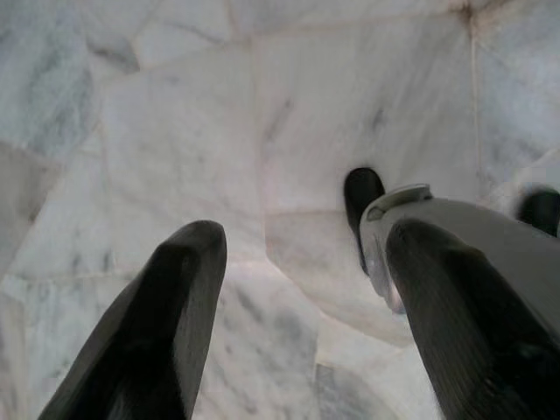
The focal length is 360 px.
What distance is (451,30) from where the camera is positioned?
0.572 metres

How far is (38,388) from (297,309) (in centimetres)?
66.1

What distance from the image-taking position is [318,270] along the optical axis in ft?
2.166

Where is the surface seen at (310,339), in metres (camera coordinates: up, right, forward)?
(-0.243, 0.051, 0.680)

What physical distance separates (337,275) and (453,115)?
337 mm

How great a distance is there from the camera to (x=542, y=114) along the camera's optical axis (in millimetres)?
564

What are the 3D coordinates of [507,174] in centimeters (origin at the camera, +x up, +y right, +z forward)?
(6.2, 36.6, 58.1)

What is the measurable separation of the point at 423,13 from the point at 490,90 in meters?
0.165

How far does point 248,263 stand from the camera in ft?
2.244

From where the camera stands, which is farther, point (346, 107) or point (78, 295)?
point (78, 295)

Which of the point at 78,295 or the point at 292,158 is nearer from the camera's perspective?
the point at 292,158

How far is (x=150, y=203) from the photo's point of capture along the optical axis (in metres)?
0.712

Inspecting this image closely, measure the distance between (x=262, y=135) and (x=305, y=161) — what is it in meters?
0.092

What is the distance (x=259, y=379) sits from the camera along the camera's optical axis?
70.9 cm

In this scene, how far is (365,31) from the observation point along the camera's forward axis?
593 mm

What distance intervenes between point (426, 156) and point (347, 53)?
219mm

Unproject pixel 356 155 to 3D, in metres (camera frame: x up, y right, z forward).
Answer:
(0.099, 0.127, 0.621)

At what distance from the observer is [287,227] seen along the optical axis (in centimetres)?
66.2

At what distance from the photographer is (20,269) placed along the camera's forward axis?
0.805 m

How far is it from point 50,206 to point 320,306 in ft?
2.005

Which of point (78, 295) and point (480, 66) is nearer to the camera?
point (480, 66)
